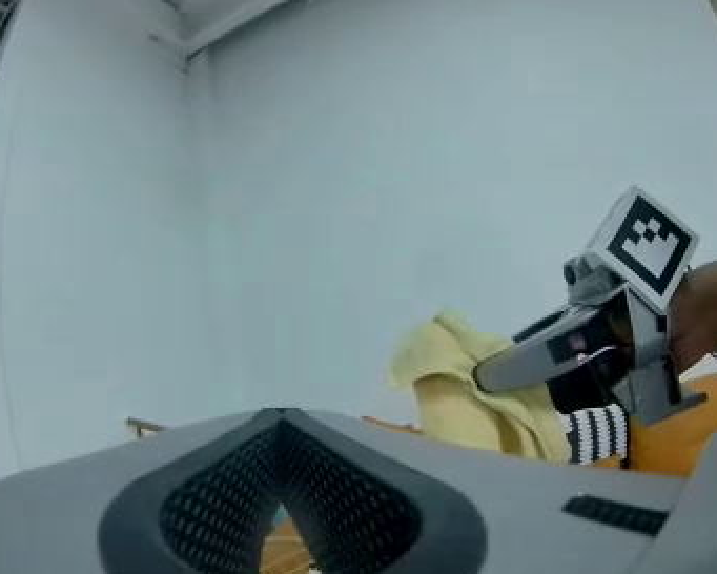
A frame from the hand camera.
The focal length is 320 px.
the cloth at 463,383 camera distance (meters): 0.28
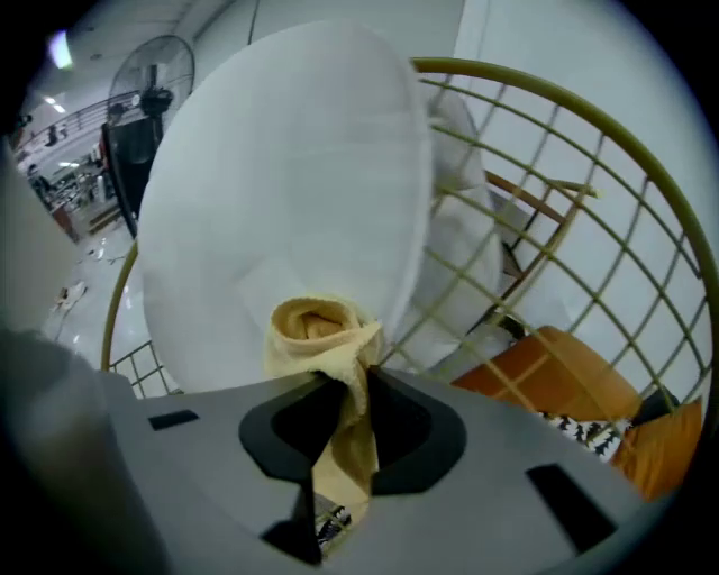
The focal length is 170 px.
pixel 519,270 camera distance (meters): 0.52
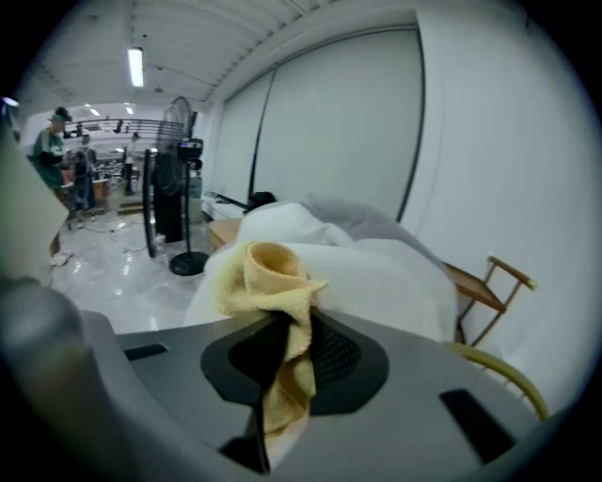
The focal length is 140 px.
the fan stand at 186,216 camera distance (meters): 1.06
